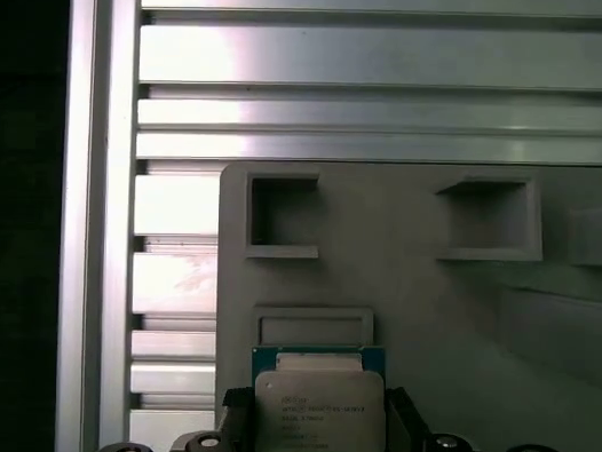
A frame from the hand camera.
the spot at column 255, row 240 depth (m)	0.20
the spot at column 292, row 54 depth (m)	0.24
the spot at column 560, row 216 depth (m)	0.23
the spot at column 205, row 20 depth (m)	0.24
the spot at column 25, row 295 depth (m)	1.05
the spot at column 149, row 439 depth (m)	0.23
